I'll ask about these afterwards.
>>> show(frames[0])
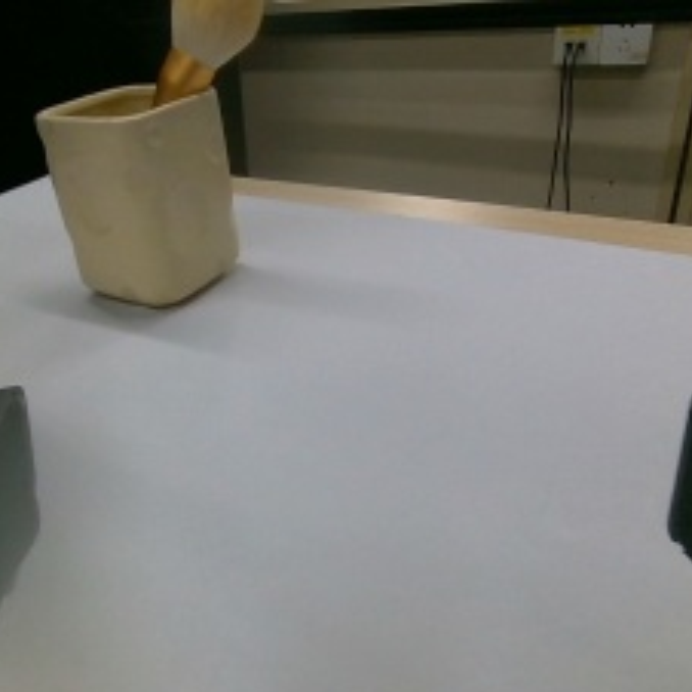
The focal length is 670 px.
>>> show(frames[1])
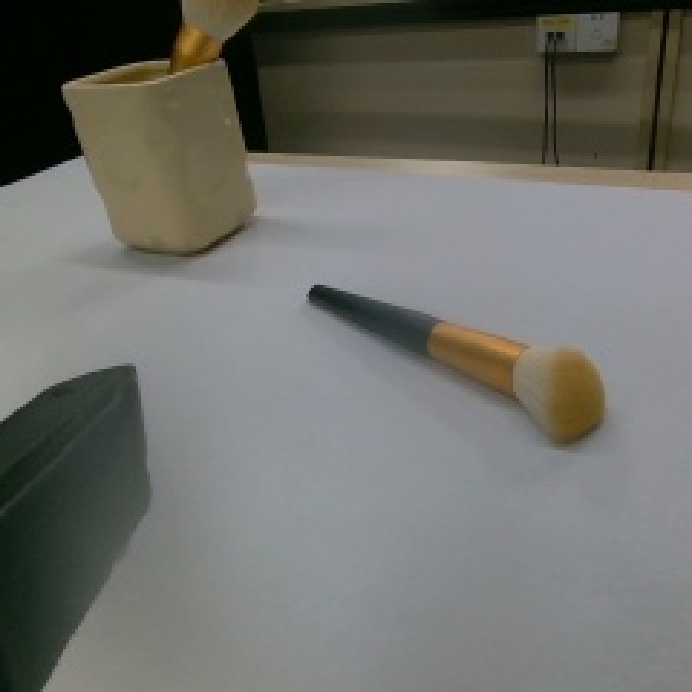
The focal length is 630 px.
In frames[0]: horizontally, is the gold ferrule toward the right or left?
Left.
